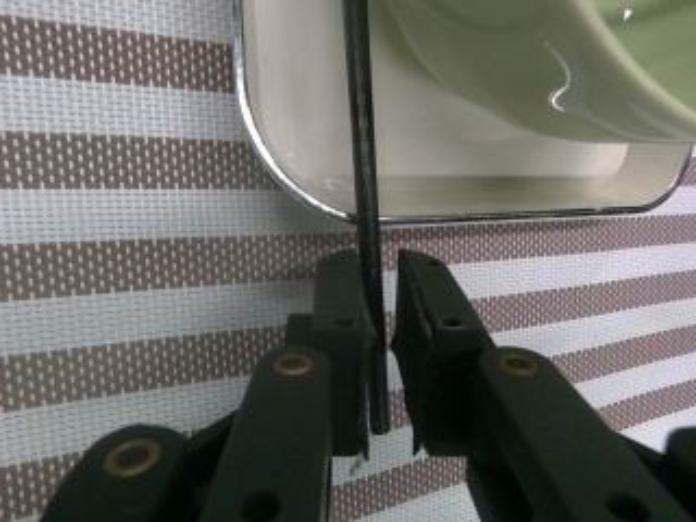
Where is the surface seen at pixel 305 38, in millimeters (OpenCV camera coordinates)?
(-10, -54, 114)

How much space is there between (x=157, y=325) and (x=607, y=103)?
9.8cm

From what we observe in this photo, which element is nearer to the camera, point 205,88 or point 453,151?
point 205,88

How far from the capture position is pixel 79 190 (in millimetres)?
96

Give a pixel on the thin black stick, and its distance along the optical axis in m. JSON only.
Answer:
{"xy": [364, 196], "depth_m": 0.086}

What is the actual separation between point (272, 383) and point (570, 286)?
13.4 centimetres

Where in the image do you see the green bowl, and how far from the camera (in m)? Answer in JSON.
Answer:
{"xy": [607, 66], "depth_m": 0.070}

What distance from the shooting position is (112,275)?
0.327 ft

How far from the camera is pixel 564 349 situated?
0.543ft

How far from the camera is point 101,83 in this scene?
0.097 meters

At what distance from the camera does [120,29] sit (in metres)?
0.098

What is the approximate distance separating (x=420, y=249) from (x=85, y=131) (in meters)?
0.089

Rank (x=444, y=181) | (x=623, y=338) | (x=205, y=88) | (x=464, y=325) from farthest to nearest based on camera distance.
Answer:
1. (x=623, y=338)
2. (x=444, y=181)
3. (x=205, y=88)
4. (x=464, y=325)

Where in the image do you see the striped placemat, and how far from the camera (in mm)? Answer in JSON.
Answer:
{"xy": [33, 218], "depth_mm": 93}

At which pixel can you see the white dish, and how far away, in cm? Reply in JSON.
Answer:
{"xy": [436, 164], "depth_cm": 13.3}

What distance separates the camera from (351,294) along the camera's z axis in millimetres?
82

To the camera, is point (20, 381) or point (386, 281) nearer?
point (20, 381)

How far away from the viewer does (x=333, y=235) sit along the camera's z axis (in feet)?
0.405

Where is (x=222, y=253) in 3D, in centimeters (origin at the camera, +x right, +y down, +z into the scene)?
(-3.0, -0.2, 11.1)

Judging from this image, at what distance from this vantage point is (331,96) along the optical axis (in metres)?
0.118

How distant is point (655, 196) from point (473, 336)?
11.5cm
